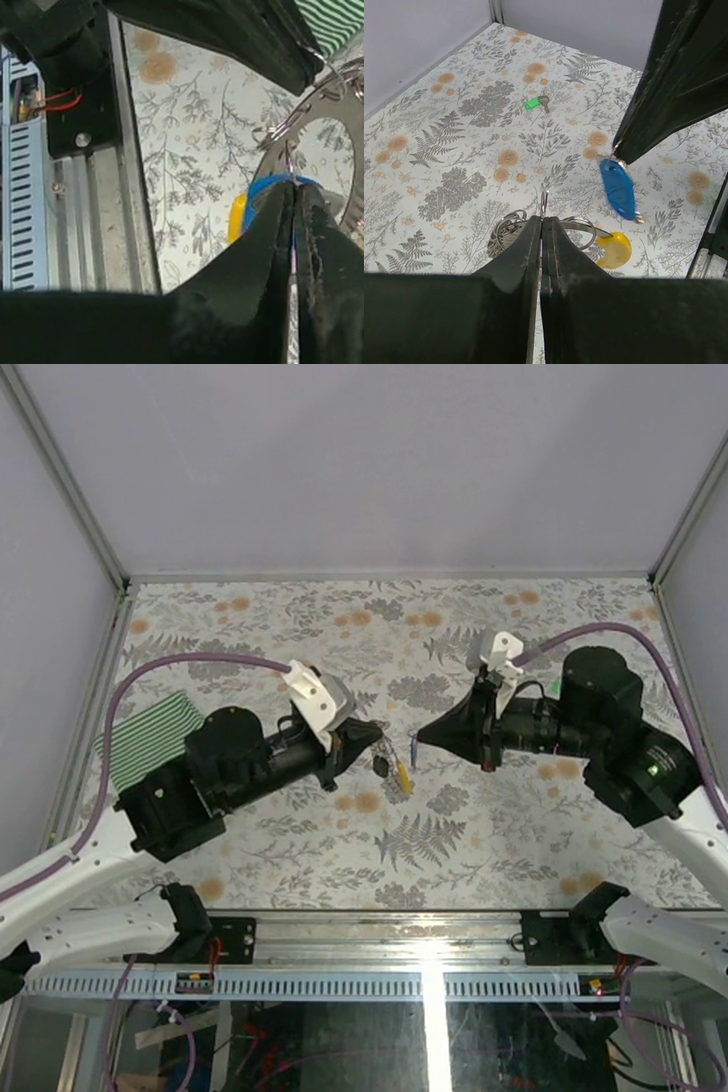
<question>Roughly how far is point (164,141) from point (241,258) in the actual scene? Tell me briefly.</question>
<answer>The estimated distance from point (241,258) to point (164,141) is 470 mm.</answer>
<question>how far away is point (164,141) from the camera in this shot
Tell me briefly.</question>
<answer>The distance from the camera to point (164,141) is 561 mm.</answer>
<question>From the camera's point of view, is point (241,258) or point (32,266) farther away? Tell me briefly.</question>
<answer>Between point (32,266) and point (241,258), the object deeper in the scene is point (32,266).</answer>
<question>How much is the distance from point (93,79) to point (168,212)? Tell me briefly.</question>
<answer>The distance from point (93,79) to point (168,212) is 167 mm.</answer>
<question>the camera and point (212,141) more than 300 mm apart?</question>
<answer>Yes</answer>
<question>How far into the scene is point (168,212), counting from the camera? Tell me briefly.</question>
<answer>The depth of point (168,212) is 530 mm.</answer>
<question>what is distance of point (93,79) to the camera
Tell me briefly.</question>
<answer>Point (93,79) lies at roughly 597 mm from the camera.</answer>
